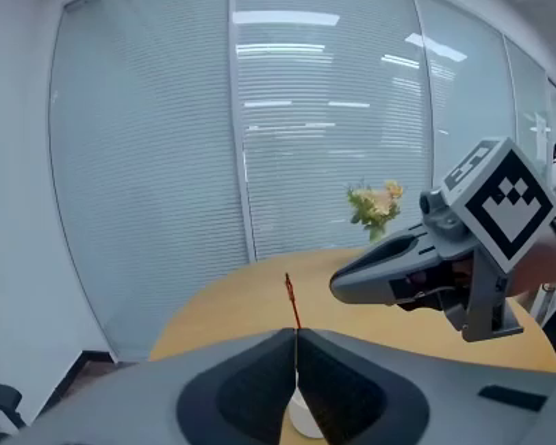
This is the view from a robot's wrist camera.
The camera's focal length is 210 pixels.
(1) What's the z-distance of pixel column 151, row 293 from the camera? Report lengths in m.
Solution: Roughly 1.071 metres
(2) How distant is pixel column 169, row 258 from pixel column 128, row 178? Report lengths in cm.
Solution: Roughly 46.3 centimetres
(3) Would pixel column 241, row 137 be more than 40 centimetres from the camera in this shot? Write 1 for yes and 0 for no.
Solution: 1
